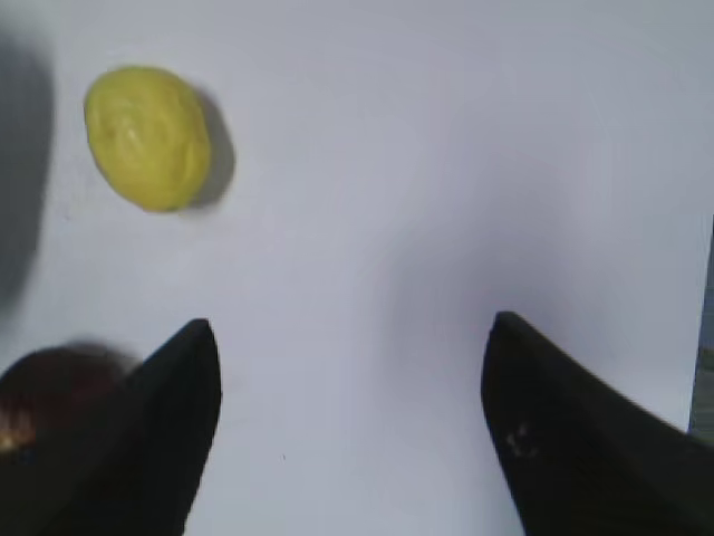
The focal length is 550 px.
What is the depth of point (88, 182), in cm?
34.1
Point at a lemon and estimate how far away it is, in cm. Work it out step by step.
Pixel: (147, 136)
Endpoints: (133, 66), (164, 211)
Size in pixels = sqrt((164 - 133)^2 + (211 - 66)^2) = 148 px
Real size ≈ 7.8 cm
Distance from the camera = focal length * real size / size in pixels = 550 * 7.8 / 148 = 29.0 cm
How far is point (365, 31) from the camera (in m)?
0.338
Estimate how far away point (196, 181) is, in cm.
30.6
